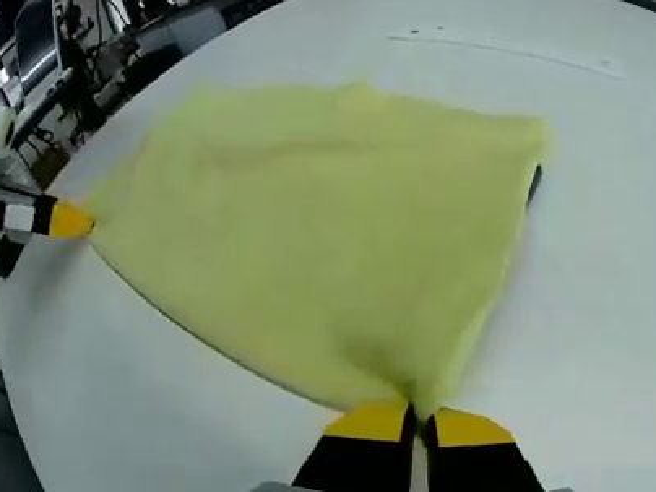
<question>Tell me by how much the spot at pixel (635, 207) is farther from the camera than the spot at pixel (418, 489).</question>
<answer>By about 3.8 centimeters.</answer>
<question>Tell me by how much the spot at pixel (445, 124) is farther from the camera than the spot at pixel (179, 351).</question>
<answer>By about 3.1 centimeters.</answer>
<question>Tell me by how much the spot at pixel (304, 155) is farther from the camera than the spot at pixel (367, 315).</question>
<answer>By about 7.5 centimeters.</answer>
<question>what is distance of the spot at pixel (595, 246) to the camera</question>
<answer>Estimated at 13.4 centimeters.</answer>
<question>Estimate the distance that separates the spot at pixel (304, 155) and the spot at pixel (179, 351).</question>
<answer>Straight line: 13.7 centimeters.</answer>
